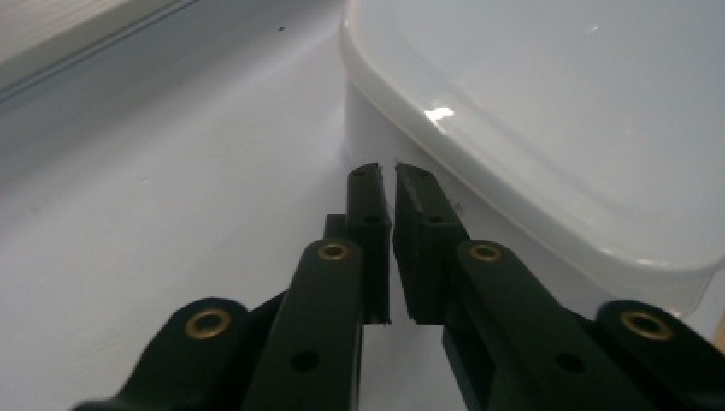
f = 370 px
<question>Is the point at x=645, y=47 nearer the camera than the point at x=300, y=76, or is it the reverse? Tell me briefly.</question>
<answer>The point at x=300, y=76 is nearer.</answer>
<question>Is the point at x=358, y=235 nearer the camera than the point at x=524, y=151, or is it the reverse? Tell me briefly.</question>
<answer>The point at x=358, y=235 is nearer.</answer>
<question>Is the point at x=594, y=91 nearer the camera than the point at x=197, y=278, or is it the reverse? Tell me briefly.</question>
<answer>The point at x=197, y=278 is nearer.</answer>
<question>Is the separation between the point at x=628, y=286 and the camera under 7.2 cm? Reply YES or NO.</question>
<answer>NO</answer>
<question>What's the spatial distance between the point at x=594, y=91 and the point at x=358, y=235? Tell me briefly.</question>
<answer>~16.2 cm</answer>
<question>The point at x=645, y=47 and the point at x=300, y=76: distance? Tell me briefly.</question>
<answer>I get 18.6 cm.</answer>
